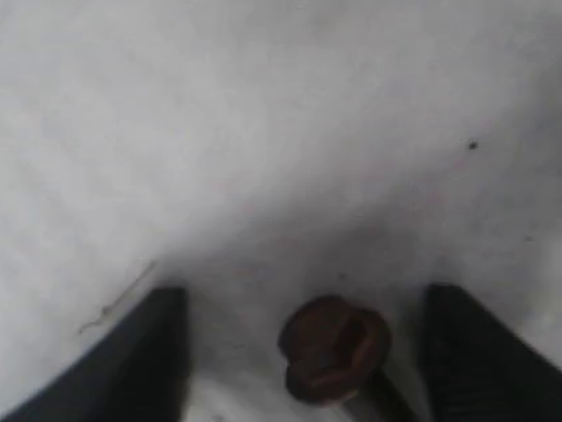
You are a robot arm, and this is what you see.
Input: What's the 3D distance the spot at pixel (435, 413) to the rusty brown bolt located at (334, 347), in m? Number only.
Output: 0.020
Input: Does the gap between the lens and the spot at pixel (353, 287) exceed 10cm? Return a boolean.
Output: True
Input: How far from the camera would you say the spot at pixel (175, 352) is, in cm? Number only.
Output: 11.1
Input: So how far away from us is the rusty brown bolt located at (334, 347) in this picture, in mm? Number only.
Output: 115
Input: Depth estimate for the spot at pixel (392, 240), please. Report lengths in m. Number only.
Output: 0.124
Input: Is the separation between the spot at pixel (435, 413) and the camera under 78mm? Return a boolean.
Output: False
